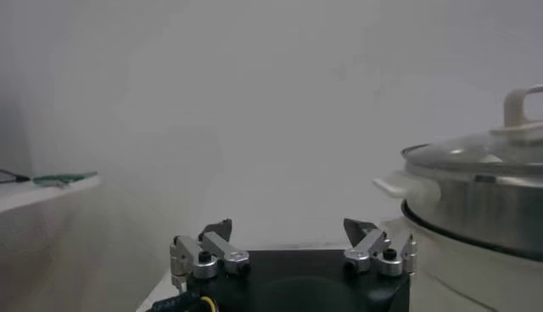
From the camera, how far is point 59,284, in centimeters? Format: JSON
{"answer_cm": 65.5}

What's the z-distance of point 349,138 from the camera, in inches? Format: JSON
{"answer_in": 23.7}

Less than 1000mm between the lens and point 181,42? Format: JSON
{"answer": true}

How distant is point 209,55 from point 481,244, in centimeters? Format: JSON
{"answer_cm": 56.4}

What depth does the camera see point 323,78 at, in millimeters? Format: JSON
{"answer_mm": 592}

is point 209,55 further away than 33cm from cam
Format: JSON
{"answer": true}

